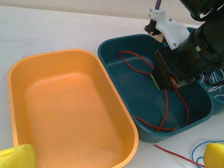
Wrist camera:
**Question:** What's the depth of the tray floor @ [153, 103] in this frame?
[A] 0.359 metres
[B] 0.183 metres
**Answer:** [A]

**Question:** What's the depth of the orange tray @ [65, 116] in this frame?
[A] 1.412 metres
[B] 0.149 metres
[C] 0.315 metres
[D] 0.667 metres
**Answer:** [C]

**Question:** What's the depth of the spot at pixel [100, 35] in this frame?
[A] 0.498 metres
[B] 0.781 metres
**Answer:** [A]

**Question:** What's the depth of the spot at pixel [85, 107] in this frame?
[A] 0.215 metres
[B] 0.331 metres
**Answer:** [B]

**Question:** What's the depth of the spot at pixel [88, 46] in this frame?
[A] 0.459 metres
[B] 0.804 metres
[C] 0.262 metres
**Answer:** [A]

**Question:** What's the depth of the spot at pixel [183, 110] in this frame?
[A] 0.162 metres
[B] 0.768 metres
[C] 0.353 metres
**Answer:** [C]

